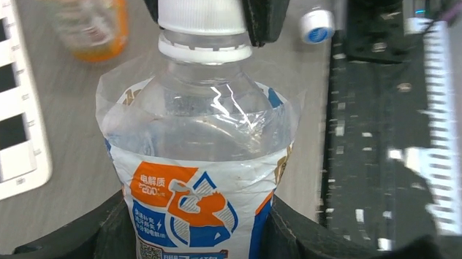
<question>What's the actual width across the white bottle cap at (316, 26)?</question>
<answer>4 centimetres</answer>
